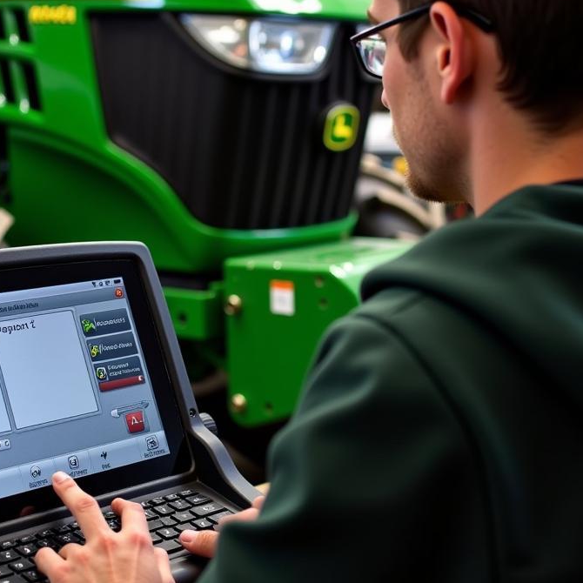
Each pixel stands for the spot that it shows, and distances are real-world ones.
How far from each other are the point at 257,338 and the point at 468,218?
1663mm

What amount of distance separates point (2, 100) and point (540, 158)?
2012 mm

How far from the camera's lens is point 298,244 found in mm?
2614

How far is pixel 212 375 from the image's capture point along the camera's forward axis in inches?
105

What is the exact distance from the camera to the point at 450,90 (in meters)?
0.78

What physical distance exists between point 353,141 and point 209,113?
0.46 meters

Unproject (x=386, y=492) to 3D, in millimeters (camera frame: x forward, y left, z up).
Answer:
(633, -53, -111)

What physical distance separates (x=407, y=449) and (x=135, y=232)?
6.29 ft

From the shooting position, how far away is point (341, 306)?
2250 millimetres

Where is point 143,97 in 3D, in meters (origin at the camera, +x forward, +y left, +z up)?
(2.41, 0.32, 0.42)

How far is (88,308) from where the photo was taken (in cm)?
104

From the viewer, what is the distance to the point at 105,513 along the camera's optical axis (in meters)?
0.99

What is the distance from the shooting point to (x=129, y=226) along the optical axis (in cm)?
249

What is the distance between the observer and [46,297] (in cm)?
101

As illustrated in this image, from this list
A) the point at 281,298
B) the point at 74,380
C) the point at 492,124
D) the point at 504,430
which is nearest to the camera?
the point at 504,430

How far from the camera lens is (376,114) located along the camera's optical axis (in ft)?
15.2

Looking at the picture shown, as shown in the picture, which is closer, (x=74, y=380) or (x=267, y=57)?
(x=74, y=380)

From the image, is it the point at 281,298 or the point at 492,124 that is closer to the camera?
the point at 492,124

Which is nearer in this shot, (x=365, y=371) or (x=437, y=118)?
(x=365, y=371)

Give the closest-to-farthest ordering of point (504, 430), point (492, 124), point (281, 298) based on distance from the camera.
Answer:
point (504, 430) → point (492, 124) → point (281, 298)

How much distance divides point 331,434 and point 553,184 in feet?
0.74

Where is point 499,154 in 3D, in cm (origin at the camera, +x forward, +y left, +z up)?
(78, -14, 9)

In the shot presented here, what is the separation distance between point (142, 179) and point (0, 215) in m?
0.31
